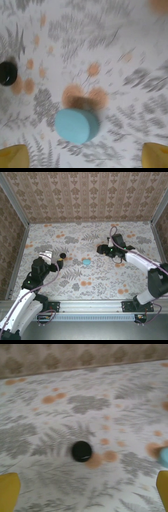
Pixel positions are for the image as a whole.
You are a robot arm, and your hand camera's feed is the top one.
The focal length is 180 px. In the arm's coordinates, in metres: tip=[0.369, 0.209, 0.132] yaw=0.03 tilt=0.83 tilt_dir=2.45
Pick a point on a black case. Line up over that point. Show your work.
Black case: at (7, 73)
Spot straight below the gripper: (160, 122)
Gap right in the image ≈ -0.265 m
Gap up in the image ≈ 0.073 m
Image right, in the arm's axes = (cos(yaw), sin(yaw)) = (cos(0.03), sin(0.03)) = (1.000, 0.030)
Image up, in the arm's axes = (-sin(yaw), cos(yaw)) = (-0.030, 1.000)
Move = gap right × image right + gap up × image up = -0.265 × (1.000, 0.030) + 0.073 × (-0.030, 1.000) = (-0.267, 0.065) m
Goal = tip + move = (0.369, 0.209) + (-0.267, 0.065) = (0.102, 0.274) m
Distance to move = √((-0.267)² + 0.065²) = 0.275 m
Lined up already (within 0.02 m)? 0.275 ≥ 0.02, so no
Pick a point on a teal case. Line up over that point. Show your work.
Teal case: at (76, 125)
Spot straight below the gripper: (160, 122)
Gap right in the image ≈ -0.093 m
Gap up in the image ≈ -0.007 m
Image right, in the arm's axes = (cos(yaw), sin(yaw)) = (cos(0.03), sin(0.03)) = (1.000, 0.030)
Image up, in the arm's axes = (-sin(yaw), cos(yaw)) = (-0.030, 1.000)
Move = gap right × image right + gap up × image up = -0.093 × (1.000, 0.030) + (-0.007) × (-0.030, 1.000) = (-0.093, -0.010) m
Goal = tip + move = (0.369, 0.209) + (-0.093, -0.010) = (0.276, 0.199) m
Distance to move = √((-0.093)² + (-0.010)²) = 0.094 m
Lined up already (within 0.02 m)? 0.094 ≥ 0.02, so no
